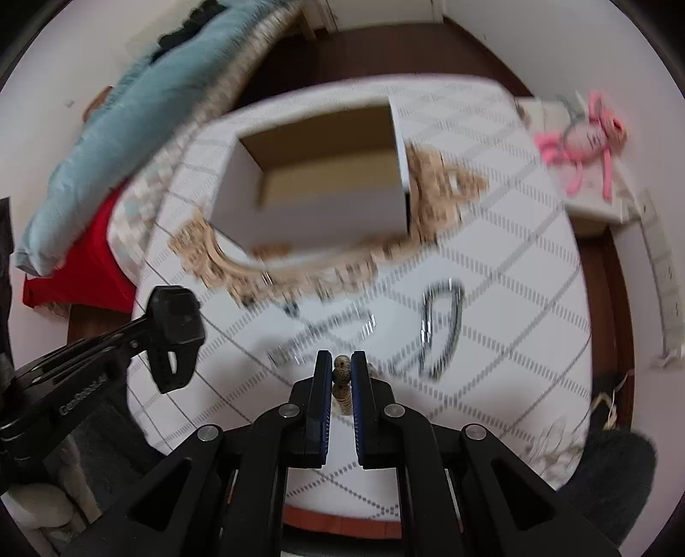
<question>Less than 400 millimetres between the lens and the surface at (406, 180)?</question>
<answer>yes</answer>
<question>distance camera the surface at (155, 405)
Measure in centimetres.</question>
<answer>26.1 centimetres</answer>
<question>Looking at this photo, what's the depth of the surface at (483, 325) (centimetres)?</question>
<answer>20.3 centimetres</answer>
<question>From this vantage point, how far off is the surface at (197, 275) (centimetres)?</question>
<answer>29.4 centimetres</answer>
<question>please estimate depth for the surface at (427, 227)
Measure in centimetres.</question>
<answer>23.9 centimetres</answer>
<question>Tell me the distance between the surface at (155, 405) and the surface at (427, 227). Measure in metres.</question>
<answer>0.391 metres</answer>
